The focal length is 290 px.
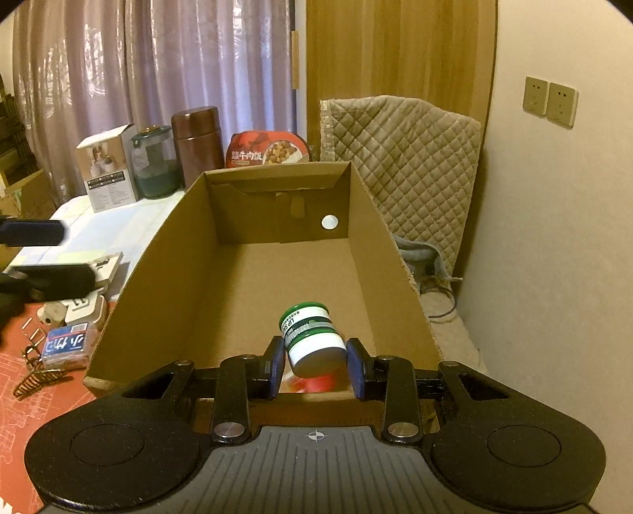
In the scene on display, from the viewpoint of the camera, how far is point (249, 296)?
37.1 centimetres

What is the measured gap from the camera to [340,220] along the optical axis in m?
0.444

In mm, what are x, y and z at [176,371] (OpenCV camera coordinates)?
(-44, 31, 83)

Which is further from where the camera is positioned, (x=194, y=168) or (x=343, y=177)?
(x=194, y=168)

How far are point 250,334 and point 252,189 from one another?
202mm

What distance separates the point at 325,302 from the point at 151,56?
5.063 feet

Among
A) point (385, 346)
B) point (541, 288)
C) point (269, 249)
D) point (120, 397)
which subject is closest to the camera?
point (120, 397)

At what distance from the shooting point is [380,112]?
1.942 feet

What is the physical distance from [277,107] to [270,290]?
4.236 feet

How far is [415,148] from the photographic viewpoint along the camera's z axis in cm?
63.6

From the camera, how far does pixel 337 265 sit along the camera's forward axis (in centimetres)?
41.6

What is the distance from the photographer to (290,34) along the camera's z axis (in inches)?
41.15

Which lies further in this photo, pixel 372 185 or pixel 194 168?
pixel 372 185

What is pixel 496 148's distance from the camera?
2.082 feet

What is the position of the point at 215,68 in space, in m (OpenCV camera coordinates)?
(-0.488, -1.000, 1.131)

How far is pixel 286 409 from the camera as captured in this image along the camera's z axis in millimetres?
121

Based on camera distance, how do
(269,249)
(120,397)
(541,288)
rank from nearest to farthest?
(120,397) → (269,249) → (541,288)

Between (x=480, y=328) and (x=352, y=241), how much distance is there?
62.3cm

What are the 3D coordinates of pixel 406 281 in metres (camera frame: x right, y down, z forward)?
(0.064, 0.006, 0.200)

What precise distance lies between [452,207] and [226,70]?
1208 mm

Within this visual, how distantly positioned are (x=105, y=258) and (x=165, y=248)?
0.828 ft

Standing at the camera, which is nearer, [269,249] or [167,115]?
[269,249]

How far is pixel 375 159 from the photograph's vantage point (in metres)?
0.643
